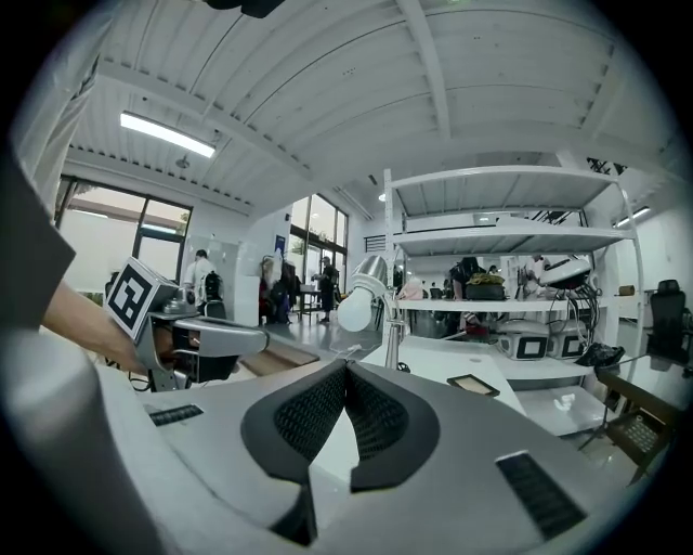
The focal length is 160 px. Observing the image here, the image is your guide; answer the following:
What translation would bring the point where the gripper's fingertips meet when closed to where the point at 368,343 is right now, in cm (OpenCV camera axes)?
(33.6, 92.5, 221.4)

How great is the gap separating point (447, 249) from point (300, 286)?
350.6 cm

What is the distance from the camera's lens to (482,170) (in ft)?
2.364

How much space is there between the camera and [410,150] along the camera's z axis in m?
1.503

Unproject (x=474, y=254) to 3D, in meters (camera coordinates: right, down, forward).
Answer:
(1.093, -0.197, 1.177)

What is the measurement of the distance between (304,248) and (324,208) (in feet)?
5.709

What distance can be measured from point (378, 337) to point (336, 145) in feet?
9.459

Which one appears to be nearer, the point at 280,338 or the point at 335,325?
the point at 280,338

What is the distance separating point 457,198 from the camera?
3.601 ft

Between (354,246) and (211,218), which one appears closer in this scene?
(211,218)

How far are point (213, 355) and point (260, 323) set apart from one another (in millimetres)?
3423

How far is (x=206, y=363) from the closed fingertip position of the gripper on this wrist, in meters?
0.176

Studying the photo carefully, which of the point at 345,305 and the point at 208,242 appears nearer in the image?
the point at 345,305

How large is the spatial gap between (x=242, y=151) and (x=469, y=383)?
2994 millimetres

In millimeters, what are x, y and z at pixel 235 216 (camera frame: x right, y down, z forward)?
(-2363, -1301, 2971)

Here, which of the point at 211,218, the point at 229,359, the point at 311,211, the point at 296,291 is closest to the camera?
the point at 229,359

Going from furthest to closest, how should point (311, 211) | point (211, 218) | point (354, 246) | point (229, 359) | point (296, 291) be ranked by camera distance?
point (354, 246) > point (311, 211) > point (296, 291) > point (211, 218) > point (229, 359)

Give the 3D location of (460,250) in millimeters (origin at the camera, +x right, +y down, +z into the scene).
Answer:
(948, -219, 1188)

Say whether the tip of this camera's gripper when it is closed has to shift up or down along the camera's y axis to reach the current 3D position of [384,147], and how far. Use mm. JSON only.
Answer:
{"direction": "up", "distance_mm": 1608}

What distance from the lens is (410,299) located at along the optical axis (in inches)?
41.35

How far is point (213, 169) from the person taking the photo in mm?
1873

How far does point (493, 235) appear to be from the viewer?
70.0 cm

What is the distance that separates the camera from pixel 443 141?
130.3 centimetres

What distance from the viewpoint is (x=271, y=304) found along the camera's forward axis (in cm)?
334.6

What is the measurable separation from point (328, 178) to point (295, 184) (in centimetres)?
70.2

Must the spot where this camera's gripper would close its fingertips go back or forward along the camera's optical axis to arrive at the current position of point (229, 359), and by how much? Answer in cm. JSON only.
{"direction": "forward", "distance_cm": 6.1}

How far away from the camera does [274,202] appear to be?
2835 mm
